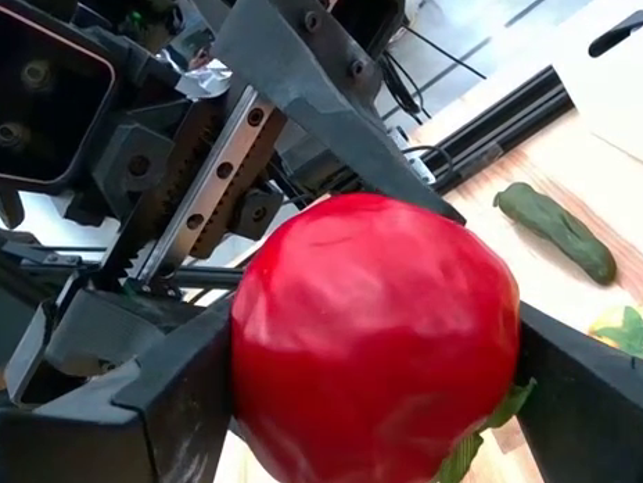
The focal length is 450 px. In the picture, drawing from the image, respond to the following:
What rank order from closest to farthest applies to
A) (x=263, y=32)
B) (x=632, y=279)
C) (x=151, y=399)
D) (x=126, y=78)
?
1. (x=151, y=399)
2. (x=263, y=32)
3. (x=126, y=78)
4. (x=632, y=279)

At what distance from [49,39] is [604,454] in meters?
0.152

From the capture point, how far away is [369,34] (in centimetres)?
16.2

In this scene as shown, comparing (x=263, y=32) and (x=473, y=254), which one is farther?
(x=263, y=32)

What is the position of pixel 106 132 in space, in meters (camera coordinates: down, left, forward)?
(-0.033, 0.066, 0.138)

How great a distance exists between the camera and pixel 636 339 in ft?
0.773

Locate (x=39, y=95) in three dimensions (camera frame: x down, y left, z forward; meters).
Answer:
(-0.040, 0.077, 0.123)

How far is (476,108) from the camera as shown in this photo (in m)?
0.586

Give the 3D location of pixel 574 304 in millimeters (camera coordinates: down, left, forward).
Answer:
(48, -192, 336)

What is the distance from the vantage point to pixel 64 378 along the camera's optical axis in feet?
0.483

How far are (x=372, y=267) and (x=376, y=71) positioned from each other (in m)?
0.093

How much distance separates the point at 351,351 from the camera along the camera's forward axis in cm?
7.6

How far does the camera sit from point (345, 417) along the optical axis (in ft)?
0.254

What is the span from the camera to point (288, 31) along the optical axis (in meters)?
0.117

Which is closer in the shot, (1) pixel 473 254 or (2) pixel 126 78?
(1) pixel 473 254

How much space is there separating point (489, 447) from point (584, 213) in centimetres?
21.6

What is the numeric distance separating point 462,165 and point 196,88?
42.0cm

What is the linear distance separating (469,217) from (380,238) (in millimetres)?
416

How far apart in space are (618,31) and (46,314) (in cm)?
51.7

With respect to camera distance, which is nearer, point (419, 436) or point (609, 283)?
point (419, 436)

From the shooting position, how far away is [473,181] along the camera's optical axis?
507 millimetres

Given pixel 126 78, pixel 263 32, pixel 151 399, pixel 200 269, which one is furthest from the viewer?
pixel 200 269

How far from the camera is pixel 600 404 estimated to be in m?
0.070
